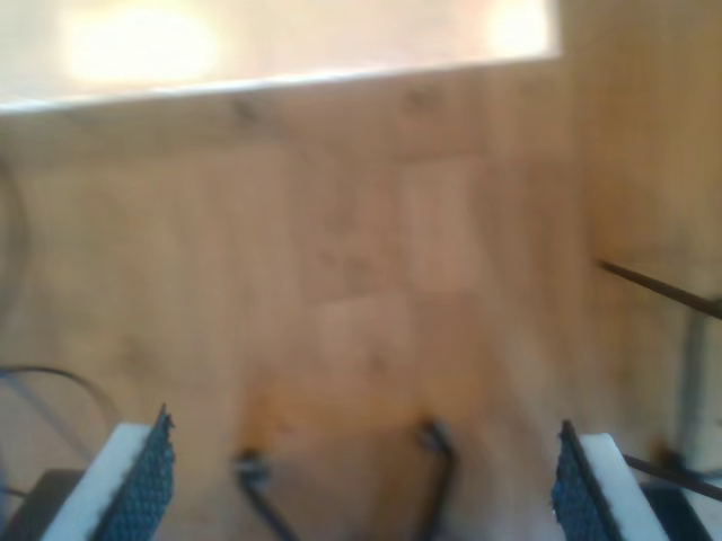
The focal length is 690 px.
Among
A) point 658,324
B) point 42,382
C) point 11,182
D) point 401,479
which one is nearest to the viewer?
point 11,182

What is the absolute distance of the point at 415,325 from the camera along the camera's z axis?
0.389 metres

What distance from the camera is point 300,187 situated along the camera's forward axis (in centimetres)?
35.2

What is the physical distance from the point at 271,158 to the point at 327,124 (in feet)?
0.108

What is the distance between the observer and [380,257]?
0.373 m

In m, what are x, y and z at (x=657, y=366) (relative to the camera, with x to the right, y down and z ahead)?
(0.186, 0.064, 0.448)

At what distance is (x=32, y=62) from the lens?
0.999 ft

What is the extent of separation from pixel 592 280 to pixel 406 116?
15.6 cm

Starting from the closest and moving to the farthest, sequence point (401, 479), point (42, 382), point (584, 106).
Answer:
point (42, 382), point (584, 106), point (401, 479)

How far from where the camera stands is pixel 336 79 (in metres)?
0.338

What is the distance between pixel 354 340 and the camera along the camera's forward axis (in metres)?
0.382

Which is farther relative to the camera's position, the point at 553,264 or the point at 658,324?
the point at 658,324

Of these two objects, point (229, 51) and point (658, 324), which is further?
point (658, 324)

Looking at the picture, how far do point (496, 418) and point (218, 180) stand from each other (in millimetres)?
217

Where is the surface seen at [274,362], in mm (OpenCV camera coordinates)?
(-51, 51, 372)

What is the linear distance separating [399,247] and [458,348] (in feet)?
0.239

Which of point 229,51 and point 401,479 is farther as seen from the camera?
point 401,479

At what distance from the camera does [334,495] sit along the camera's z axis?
39.8 centimetres

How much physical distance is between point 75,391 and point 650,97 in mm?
349

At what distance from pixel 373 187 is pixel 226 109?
84 millimetres

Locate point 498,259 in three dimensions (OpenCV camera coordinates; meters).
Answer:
(0.073, -0.005, 0.392)

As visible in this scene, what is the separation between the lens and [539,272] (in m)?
0.402

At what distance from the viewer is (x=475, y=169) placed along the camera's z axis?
1.224 feet
